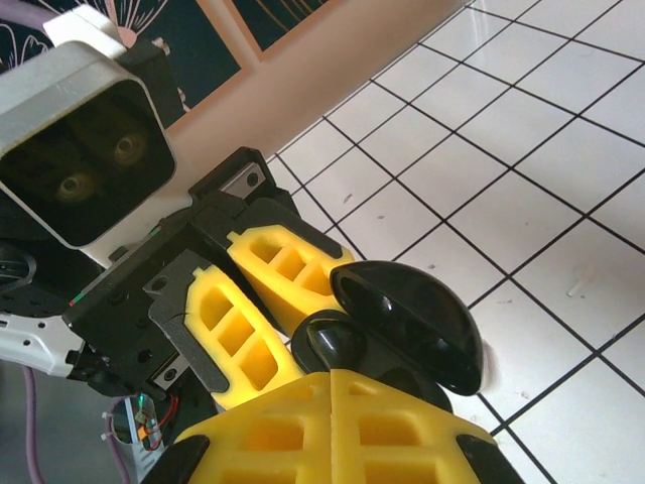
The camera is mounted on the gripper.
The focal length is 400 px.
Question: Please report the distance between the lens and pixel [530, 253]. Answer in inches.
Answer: 15.9

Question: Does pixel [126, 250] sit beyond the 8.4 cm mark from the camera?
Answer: yes

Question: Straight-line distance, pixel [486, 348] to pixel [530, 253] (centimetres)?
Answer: 11.0

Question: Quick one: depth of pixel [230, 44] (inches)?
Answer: 23.7

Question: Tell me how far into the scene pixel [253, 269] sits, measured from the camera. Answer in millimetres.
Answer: 130

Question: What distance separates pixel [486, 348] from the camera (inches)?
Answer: 14.8

